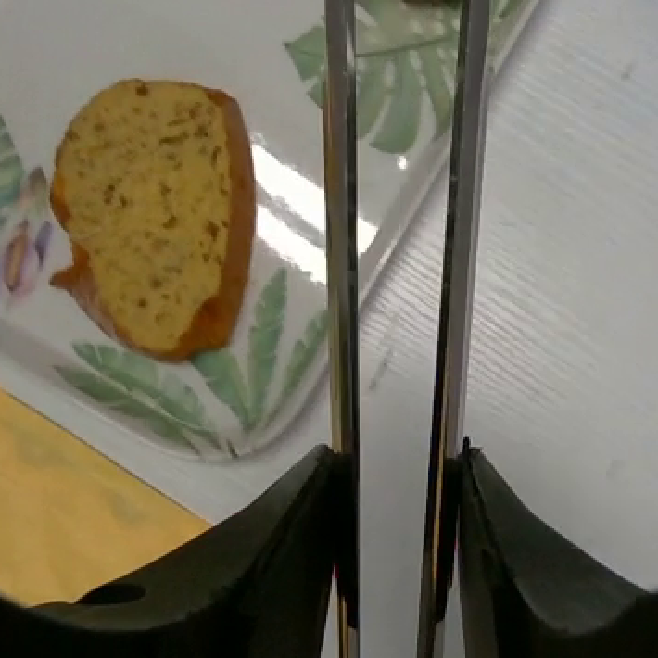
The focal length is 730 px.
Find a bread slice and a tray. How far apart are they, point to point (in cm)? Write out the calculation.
Bread slice: pixel (149, 214), depth ≈ 27.3 cm
Tray: pixel (188, 419), depth ≈ 30.0 cm
Gap in the image plane ≈ 7.9 cm
Depth gap = 30.0 - 27.3 = 2.7 cm
Straight-line distance = √(gap in the image plane² + depth gap²) = √(7.9² + 2.7²) = 8.3 cm
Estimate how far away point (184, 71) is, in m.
0.293
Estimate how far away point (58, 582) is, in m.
0.304
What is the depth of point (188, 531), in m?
0.304
